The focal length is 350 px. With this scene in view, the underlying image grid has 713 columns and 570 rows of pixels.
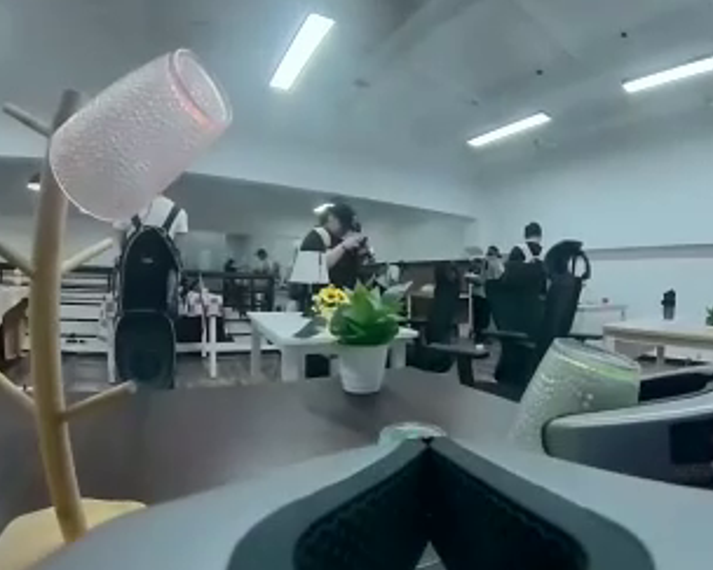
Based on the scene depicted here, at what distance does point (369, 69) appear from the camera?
11.858 ft

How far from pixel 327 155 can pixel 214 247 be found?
2267mm

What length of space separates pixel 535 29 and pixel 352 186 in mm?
3057

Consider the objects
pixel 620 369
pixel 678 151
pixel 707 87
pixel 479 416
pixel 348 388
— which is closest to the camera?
pixel 620 369

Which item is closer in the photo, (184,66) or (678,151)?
(184,66)

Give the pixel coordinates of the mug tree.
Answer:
(50, 385)

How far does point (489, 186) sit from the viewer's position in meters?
5.635

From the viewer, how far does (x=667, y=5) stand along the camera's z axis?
1800 millimetres

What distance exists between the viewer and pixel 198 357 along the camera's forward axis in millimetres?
3891

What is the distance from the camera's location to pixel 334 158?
15.607ft

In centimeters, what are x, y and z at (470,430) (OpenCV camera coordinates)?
(16.9, 22.6, 50.2)

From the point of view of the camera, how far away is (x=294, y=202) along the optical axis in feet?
18.967

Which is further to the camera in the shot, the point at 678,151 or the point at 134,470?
the point at 678,151

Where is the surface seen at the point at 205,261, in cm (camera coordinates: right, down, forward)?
(-234.7, -34.8, 539.2)

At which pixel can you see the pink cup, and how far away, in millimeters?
[137,137], 178 millimeters

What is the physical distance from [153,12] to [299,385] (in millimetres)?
4201

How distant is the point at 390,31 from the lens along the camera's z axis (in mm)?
3155

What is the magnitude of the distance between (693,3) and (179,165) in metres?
3.964

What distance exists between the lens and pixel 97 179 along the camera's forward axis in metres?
0.186

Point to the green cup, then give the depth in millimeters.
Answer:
(589, 395), 157 millimeters
